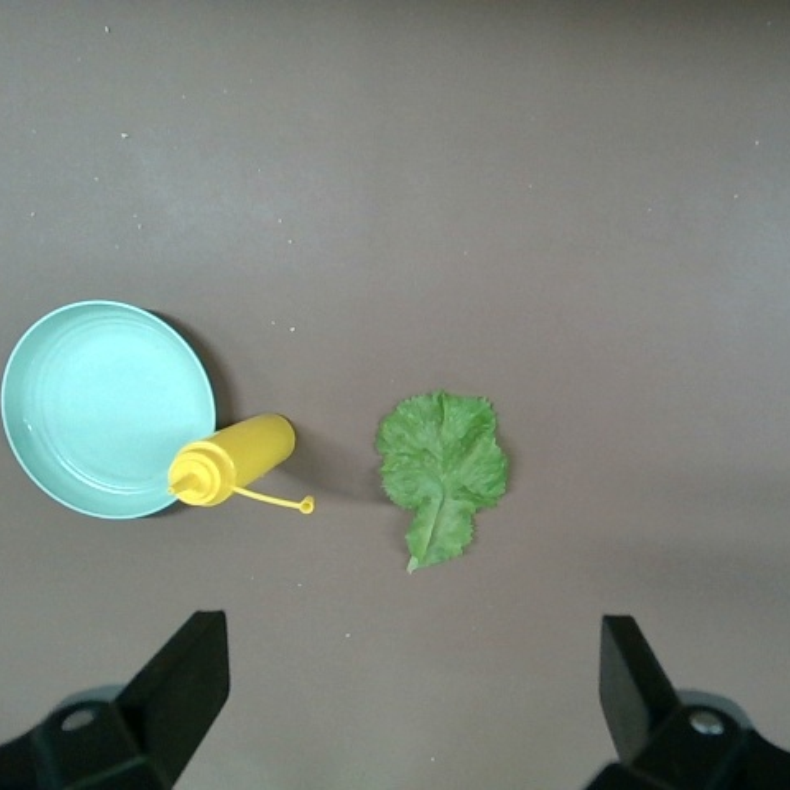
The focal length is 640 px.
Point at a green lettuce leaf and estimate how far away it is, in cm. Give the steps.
Pixel: (445, 464)
Endpoints: (423, 395), (467, 544)
Size in the image = √((467 - 423)² + (544 - 395)²) = 155 px
True size ≈ 14.2 cm
Depth = focal length · true size / size in the image = 640 · 14.2 / 155 = 58.6 cm
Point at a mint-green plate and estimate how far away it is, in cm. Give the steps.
Pixel: (104, 394)
Endpoints: (53, 498), (154, 317)
Size in the image = √((154 - 53)² + (498 - 317)²) = 207 px
True size ≈ 19.6 cm
Depth = focal length · true size / size in the image = 640 · 19.6 / 207 = 60.6 cm
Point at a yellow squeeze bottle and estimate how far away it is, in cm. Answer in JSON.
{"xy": [214, 468], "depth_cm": 44.1}
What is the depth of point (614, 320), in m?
0.555
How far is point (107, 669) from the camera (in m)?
0.631
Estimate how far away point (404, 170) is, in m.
0.548
